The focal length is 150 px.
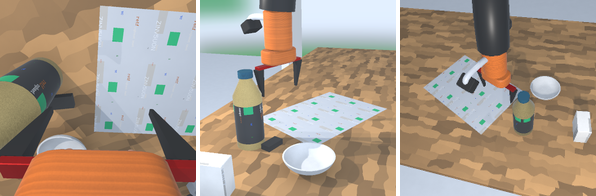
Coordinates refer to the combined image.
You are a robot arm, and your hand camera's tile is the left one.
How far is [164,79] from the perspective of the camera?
0.775 ft

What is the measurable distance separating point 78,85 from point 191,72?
0.183 meters

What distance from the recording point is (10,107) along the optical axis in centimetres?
12.1

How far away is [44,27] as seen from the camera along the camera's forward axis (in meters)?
0.204

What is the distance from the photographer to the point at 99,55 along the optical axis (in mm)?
221

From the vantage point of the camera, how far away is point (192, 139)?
0.295 metres

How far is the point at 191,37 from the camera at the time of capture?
8.09 inches

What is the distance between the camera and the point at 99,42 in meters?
0.211

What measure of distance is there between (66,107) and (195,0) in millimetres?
237

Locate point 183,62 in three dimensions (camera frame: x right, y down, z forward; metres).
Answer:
(0.131, -0.055, 0.223)

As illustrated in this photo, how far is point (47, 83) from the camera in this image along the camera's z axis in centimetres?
17.8

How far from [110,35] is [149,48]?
61 mm

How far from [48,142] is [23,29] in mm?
199

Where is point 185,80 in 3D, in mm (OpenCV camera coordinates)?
(143, -29, 236)

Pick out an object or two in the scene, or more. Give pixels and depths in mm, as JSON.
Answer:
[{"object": "block", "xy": [63, 101], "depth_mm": 245}]
